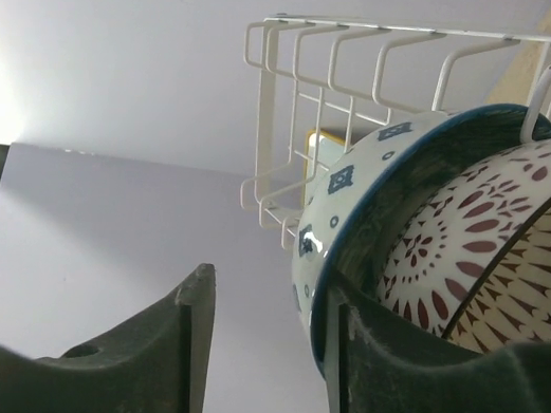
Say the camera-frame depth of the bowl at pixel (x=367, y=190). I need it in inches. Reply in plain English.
The camera sees the bowl at pixel (x=367, y=190) at a depth of 4.6 inches.
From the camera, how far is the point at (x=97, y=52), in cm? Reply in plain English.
The distance from the camera to the point at (x=97, y=52) is 51.2 centimetres.
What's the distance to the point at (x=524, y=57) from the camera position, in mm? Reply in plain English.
The point at (x=524, y=57) lies at roughly 346 millimetres from the camera.
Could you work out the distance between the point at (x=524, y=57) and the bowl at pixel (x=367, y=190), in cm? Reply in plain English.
distance from the point at (x=524, y=57) to the bowl at pixel (x=367, y=190) is roughly 31.3 centimetres
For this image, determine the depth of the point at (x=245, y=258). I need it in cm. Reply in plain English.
The point at (x=245, y=258) has a depth from the camera of 83.5 centimetres.
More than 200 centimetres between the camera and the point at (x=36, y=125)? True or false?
False
